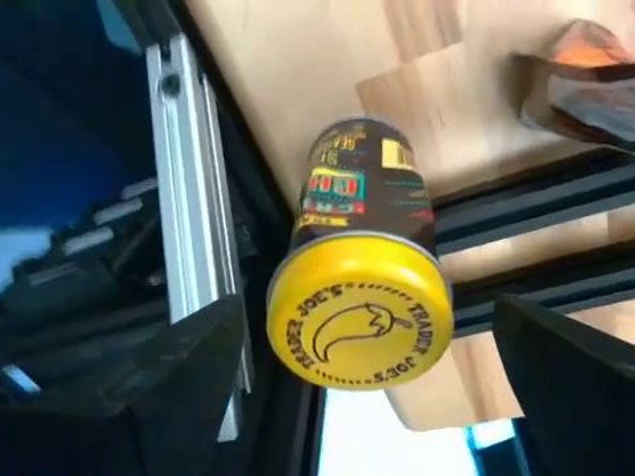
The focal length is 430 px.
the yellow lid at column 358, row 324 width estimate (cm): 4.5
